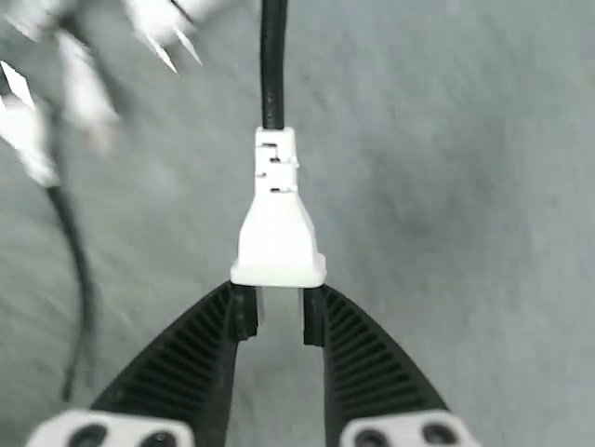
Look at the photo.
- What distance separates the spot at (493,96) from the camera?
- 0.282m
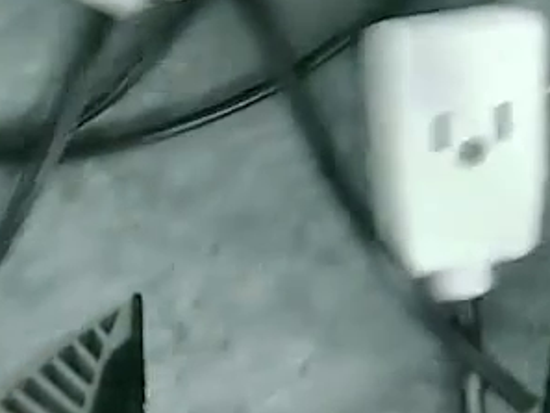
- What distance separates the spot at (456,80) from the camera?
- 0.154m
